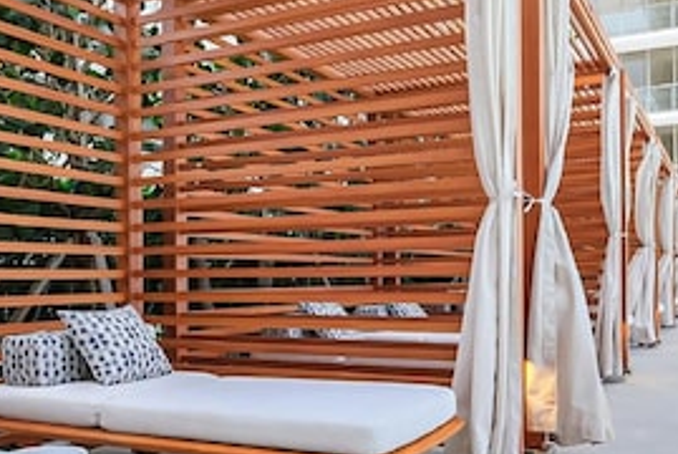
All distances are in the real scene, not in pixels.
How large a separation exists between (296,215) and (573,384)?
2.07 m

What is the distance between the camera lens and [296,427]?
2813 millimetres

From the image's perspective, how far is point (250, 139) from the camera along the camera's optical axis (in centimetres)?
487

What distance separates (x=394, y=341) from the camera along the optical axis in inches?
180

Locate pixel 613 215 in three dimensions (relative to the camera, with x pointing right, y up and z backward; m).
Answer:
(2.34, 0.08, -6.58)

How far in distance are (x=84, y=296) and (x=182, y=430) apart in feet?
5.84

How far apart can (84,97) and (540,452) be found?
3.40 m

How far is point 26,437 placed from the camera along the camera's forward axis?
370 centimetres

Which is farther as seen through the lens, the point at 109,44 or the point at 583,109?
the point at 583,109

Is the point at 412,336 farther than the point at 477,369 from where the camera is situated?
Yes

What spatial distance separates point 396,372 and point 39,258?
2.22 m

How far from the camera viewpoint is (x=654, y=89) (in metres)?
19.8

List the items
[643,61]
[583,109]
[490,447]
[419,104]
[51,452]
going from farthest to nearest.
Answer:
[643,61] → [583,109] → [419,104] → [490,447] → [51,452]

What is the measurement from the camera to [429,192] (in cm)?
435

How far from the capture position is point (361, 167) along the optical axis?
455cm

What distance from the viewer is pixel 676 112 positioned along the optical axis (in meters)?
19.2

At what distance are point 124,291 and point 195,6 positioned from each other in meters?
1.84

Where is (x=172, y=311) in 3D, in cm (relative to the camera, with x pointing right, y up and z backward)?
(-107, -56, -509)

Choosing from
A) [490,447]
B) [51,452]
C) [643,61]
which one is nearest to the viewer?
[51,452]

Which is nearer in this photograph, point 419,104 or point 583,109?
point 419,104

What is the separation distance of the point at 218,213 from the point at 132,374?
152cm

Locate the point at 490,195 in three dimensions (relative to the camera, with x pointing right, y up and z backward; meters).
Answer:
(0.73, 0.14, -3.76)

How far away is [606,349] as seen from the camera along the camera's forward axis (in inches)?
251
